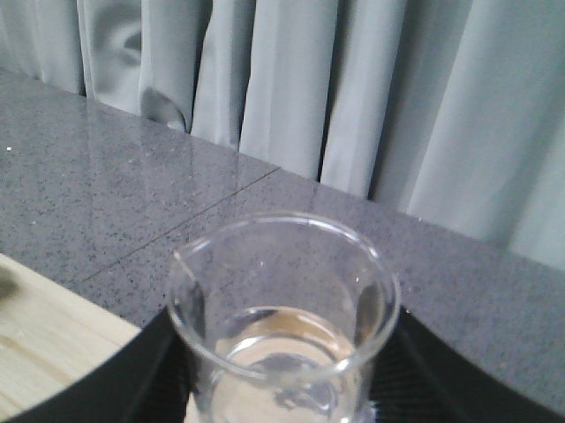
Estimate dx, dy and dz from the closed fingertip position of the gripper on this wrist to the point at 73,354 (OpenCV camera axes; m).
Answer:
(-0.119, 0.053, 0.126)

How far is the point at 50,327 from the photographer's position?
0.257 meters

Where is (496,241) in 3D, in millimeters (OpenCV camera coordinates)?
(228, 43, 472)

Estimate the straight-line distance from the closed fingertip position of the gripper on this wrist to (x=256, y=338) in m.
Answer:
0.011

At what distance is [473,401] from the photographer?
67mm

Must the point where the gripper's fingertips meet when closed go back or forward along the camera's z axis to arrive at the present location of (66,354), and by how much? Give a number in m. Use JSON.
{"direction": "forward", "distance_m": 0.125}

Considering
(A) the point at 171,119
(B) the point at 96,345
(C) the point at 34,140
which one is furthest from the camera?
(A) the point at 171,119

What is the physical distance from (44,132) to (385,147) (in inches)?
16.72

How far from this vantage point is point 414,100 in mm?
468

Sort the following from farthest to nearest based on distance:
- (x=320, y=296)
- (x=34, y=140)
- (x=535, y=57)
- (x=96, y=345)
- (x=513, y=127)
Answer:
(x=34, y=140) → (x=513, y=127) → (x=535, y=57) → (x=96, y=345) → (x=320, y=296)

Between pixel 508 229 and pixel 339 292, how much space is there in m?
0.419

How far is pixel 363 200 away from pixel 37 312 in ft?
1.148

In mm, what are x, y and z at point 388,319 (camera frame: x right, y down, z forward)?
(22, 25, 93)

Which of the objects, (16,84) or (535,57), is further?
(16,84)

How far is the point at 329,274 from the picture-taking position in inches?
4.48

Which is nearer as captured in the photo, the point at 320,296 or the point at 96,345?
the point at 320,296

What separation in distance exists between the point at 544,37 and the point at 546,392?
29.4 cm

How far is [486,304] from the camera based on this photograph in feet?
1.203

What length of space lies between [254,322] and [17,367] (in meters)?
0.182

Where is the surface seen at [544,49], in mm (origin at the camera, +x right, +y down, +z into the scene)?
(231, -136, 389)

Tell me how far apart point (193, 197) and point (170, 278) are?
1.206ft

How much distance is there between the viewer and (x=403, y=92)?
471 mm

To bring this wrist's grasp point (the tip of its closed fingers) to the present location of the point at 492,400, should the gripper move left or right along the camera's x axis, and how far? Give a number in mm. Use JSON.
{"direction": "right", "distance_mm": 31}

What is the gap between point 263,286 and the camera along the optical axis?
0.117m

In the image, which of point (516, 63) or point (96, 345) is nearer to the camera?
point (96, 345)

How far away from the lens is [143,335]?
0.291ft

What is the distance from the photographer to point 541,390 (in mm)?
293
